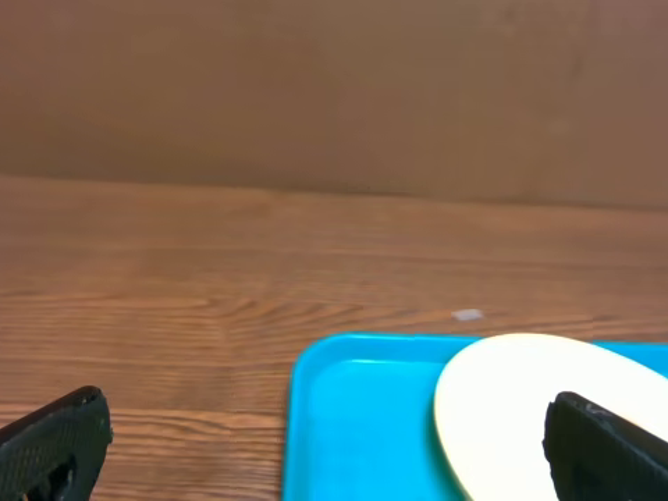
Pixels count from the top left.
Operator: I want to know how far pixel <315, 132> is from the camera. Report lengths in cm. Use a full sentence.
Robot: Pixel <315, 132> has a depth from the camera of 57.1 centimeters.
Operator: pixel <450, 195> vs pixel <132, 272>, which is further away
Use a full sentence.
Robot: Of the pair pixel <450, 195> and pixel <132, 272>, the one farther out is pixel <450, 195>.
Operator: If you measured from the camera, would pixel <512, 373> or pixel <91, 93> be closer? Use a full sentence.
Robot: Of pixel <512, 373> and pixel <91, 93>, the shallower in depth is pixel <512, 373>.
